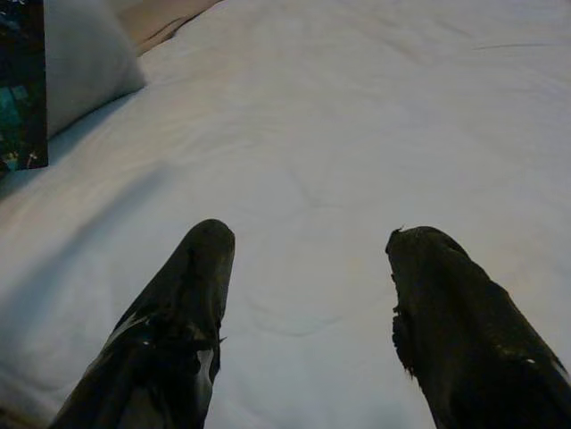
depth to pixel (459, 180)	333 mm.
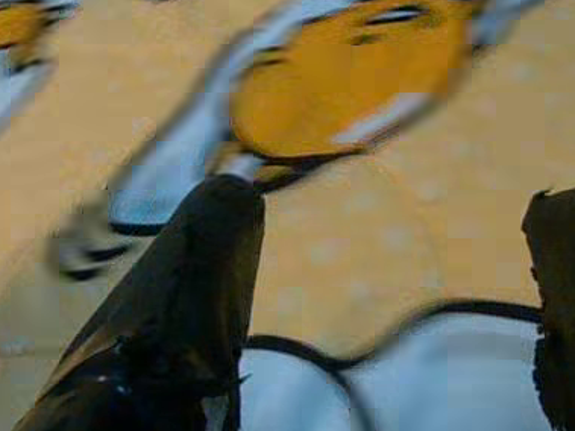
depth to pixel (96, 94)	389 mm.
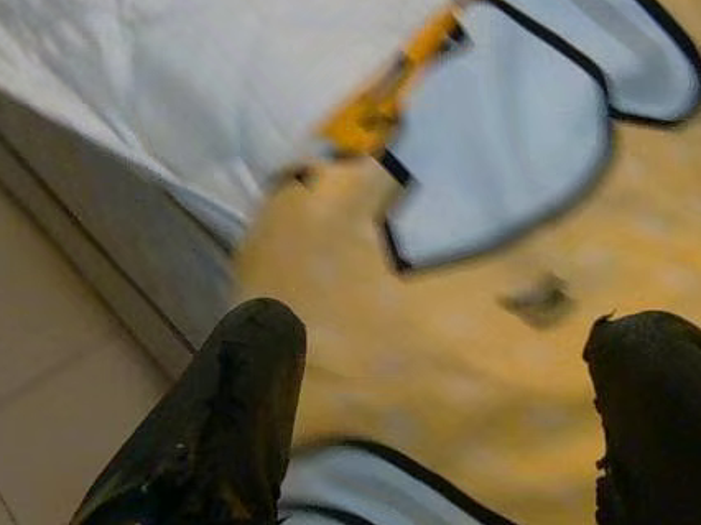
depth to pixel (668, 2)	278 mm.
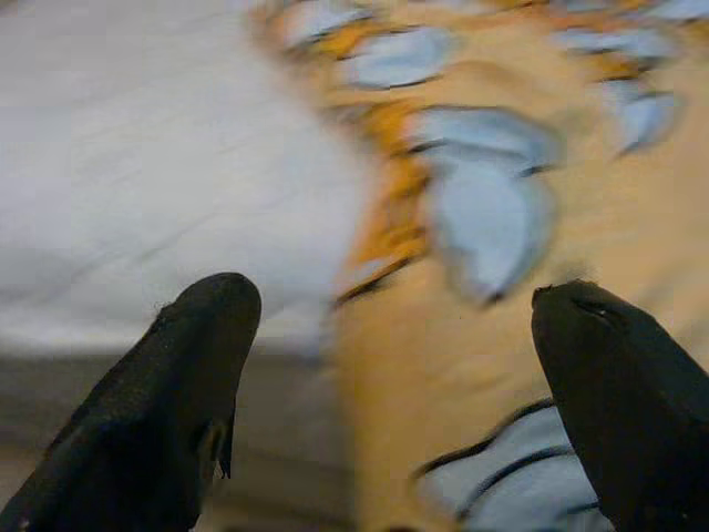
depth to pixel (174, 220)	465 mm.
